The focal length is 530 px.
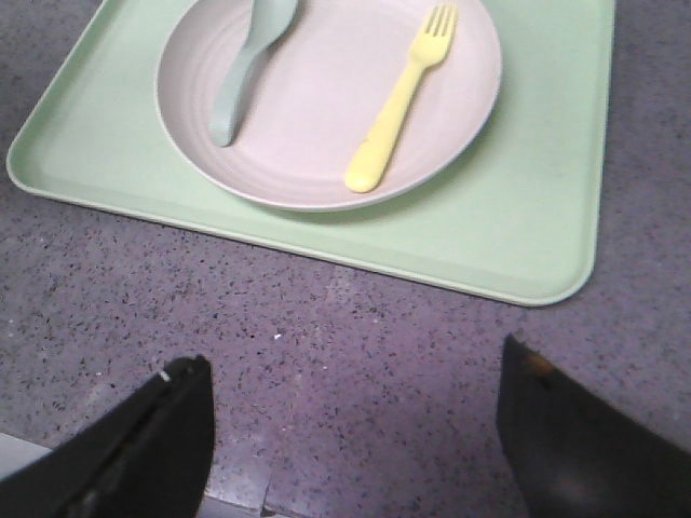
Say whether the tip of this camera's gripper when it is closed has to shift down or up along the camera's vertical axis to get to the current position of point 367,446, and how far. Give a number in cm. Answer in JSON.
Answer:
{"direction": "down", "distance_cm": 6.9}

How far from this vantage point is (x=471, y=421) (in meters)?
0.271

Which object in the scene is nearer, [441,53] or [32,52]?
[441,53]

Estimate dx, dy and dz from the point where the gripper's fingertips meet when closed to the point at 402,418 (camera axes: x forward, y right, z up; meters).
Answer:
(0.159, 0.028, -0.057)

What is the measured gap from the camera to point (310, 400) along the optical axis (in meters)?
0.284

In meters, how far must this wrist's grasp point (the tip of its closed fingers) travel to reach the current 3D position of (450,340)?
0.183

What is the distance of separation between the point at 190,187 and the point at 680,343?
29.6 centimetres

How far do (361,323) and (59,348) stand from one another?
0.176 metres

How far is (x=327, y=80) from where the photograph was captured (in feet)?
1.229

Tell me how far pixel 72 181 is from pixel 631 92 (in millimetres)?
372

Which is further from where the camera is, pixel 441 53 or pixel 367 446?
pixel 441 53

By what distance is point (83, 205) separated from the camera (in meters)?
0.352

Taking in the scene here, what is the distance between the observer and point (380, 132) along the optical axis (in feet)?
1.121

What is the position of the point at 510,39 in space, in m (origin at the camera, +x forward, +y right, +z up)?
(0.375, 0.117, 0.145)

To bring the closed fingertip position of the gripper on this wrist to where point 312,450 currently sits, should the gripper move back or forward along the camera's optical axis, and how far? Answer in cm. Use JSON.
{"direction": "forward", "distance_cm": 15.6}

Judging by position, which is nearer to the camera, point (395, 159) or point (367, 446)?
point (367, 446)

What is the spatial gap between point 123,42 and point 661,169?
388 mm

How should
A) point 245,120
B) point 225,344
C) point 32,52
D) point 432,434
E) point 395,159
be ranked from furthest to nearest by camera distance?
1. point 32,52
2. point 245,120
3. point 395,159
4. point 225,344
5. point 432,434

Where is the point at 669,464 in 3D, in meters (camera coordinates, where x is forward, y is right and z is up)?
(0.070, 0.043, -0.029)

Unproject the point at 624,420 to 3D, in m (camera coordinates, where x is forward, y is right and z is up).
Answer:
(0.083, 0.044, -0.027)

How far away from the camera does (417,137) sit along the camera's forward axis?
34.8 centimetres

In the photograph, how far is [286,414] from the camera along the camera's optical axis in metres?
0.282

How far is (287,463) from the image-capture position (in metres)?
0.272

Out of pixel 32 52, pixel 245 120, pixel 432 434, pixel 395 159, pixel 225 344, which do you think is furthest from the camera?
pixel 32 52

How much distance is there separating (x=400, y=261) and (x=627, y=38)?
0.230 meters

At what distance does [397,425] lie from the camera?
0.898 ft

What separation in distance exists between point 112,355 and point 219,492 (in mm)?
100
